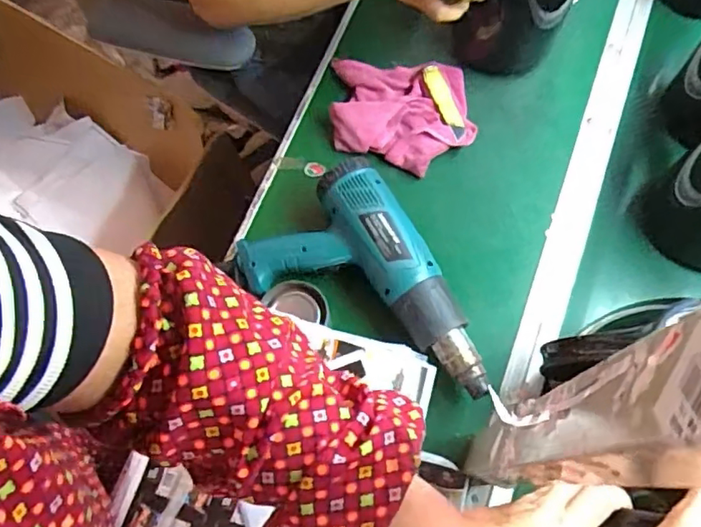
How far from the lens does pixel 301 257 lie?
24.64 inches

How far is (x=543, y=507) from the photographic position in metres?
0.371

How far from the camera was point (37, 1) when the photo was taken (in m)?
1.768

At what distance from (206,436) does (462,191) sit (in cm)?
46.6

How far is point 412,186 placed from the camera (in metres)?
0.704

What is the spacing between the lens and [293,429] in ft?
1.021

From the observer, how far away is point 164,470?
0.563 meters

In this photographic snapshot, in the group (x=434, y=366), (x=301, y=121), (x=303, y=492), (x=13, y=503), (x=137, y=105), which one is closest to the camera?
(x=13, y=503)

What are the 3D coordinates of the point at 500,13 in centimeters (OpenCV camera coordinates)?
(18.2, -30.2, 70.0)

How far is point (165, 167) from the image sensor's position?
1327mm

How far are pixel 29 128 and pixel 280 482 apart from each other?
1.317 metres

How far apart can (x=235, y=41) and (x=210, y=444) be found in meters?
0.607

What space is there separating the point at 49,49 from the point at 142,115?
0.221 m

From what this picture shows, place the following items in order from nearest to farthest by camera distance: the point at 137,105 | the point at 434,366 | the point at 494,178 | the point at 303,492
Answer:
the point at 303,492 < the point at 434,366 < the point at 494,178 < the point at 137,105

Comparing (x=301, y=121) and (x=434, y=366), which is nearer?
(x=434, y=366)

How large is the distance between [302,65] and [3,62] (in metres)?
0.771

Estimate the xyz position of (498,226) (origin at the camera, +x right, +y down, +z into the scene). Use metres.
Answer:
(0.175, -0.043, 0.674)

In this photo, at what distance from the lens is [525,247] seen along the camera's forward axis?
2.172ft

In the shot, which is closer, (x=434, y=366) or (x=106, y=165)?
(x=434, y=366)

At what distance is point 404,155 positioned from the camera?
68.1 centimetres

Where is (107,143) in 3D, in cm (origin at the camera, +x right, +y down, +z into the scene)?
(-55.7, -27.3, 132.9)

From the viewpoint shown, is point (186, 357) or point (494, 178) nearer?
point (186, 357)

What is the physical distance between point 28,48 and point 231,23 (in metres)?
0.721
